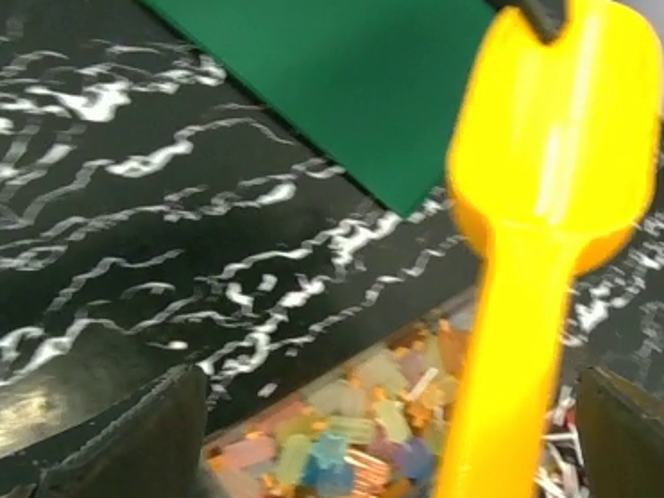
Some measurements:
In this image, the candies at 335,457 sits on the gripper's left.
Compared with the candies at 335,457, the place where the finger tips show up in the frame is higher.
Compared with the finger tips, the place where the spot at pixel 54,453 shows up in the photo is lower.
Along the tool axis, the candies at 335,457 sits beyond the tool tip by 10.3 cm.
